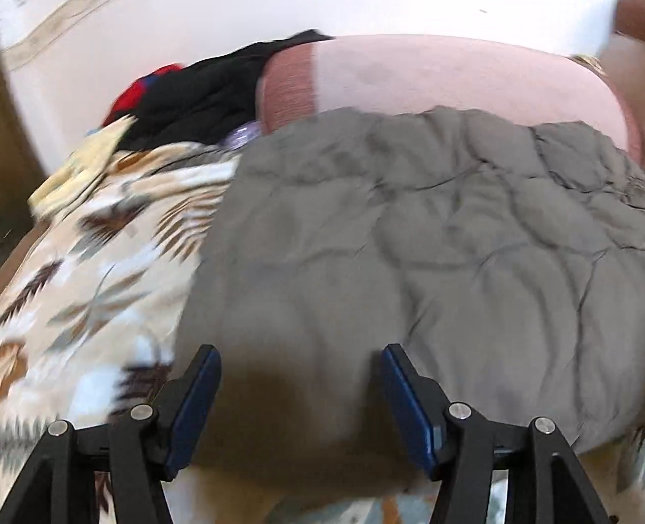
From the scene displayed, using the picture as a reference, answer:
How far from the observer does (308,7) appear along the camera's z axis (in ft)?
1.740

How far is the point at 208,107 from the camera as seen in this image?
523mm

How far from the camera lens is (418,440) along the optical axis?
2.80 inches

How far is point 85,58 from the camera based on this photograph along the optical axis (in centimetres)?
54.8

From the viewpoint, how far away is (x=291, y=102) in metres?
0.451

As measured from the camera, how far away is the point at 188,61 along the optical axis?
610mm

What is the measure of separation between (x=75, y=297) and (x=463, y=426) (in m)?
0.444

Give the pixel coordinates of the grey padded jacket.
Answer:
(429,254)

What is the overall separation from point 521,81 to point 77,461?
0.648 meters

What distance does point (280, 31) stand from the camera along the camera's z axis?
57.2 centimetres

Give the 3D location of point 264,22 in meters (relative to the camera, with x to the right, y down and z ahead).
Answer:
(-0.124, -0.562, 0.555)

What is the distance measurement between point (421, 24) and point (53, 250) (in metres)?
0.903

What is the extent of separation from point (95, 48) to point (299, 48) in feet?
2.087

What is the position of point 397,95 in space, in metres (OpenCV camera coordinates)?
(0.117, -0.252, 0.412)

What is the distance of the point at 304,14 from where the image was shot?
54.1 cm

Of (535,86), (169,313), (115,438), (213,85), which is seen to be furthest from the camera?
(213,85)

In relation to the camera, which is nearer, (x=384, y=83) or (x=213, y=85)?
(x=384, y=83)

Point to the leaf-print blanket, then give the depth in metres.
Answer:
(68,295), 0.319 metres

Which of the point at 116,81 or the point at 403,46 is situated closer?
the point at 403,46
